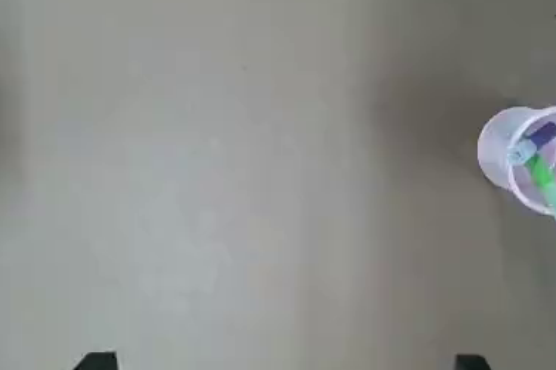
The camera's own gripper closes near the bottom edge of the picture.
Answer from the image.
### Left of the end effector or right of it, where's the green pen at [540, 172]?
For the green pen at [540, 172], it's right.

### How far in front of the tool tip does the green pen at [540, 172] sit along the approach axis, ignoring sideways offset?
13.3 in.

